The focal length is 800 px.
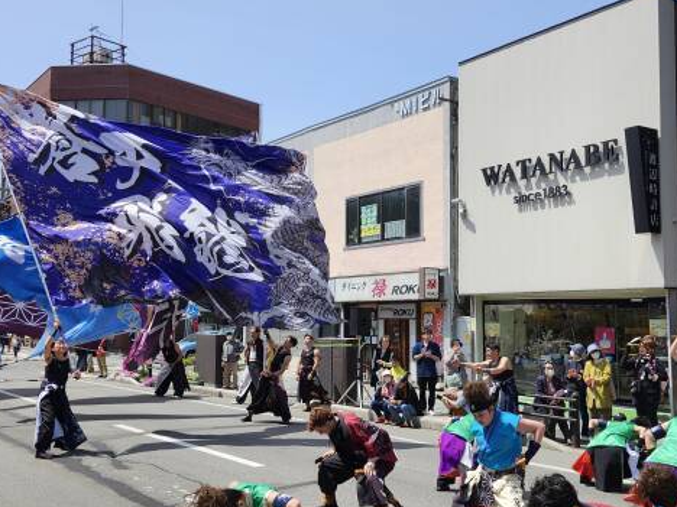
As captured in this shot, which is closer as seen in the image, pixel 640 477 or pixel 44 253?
pixel 640 477

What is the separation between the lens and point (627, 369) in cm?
1526

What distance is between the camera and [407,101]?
25427 millimetres

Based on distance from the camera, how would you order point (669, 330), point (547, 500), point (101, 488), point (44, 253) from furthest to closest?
point (669, 330), point (44, 253), point (101, 488), point (547, 500)

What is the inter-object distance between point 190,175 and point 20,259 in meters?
4.84

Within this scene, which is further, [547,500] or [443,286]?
[443,286]

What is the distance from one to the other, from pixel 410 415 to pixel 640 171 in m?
7.27

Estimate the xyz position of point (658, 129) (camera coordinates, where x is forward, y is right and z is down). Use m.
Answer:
(17.70, 7.11, -2.76)

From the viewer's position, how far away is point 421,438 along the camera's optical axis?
14.9 metres

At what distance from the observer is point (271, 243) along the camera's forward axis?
55.1ft

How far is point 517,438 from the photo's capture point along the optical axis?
24.2ft

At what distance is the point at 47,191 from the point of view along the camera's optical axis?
15.2 m

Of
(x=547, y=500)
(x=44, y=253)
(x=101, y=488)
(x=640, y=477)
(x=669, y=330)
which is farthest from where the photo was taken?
(x=669, y=330)

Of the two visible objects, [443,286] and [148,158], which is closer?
[148,158]

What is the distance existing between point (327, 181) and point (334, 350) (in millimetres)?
9553

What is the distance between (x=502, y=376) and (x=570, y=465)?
238cm

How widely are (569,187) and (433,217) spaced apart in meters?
5.25

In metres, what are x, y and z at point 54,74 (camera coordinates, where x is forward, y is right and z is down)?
(46.86, -16.34, -10.32)

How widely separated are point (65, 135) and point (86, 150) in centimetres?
49

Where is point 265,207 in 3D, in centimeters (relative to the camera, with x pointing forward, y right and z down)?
(1726, -156, -99)

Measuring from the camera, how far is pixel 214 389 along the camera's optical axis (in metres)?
24.1

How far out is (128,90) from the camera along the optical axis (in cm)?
4752

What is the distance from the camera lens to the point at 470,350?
22371 millimetres
